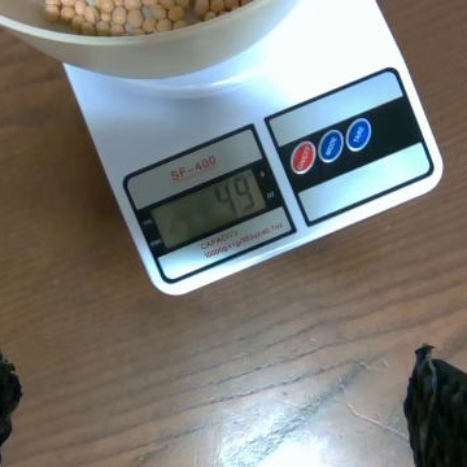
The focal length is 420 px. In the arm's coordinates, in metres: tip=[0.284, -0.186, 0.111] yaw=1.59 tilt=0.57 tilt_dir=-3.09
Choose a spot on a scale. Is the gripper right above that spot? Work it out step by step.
Scale: pixel (265, 148)
Spot straight below the gripper: (216, 326)
Error right in the image ≈ 0.022 m
Error up in the image ≈ 0.085 m
Image right, in the arm's axes = (cos(yaw), sin(yaw)) = (cos(1.59), sin(1.59)) = (-0.019, 1.000)
Image up, in the arm's axes = (-sin(yaw), cos(yaw)) = (-1.000, -0.019)
Move = error right · image right + error up · image up = 0.022 · (-0.019, 1.000) + 0.085 · (-1.000, -0.019) = (-0.085, 0.020) m
Target = tip + move = (0.284, -0.186) + (-0.085, 0.020) = (0.199, -0.166) m
Distance to move = √((-0.085)² + 0.020²) = 0.087 m
Lined up (within 0.02 m)? 0.087 ≥ 0.02, so no
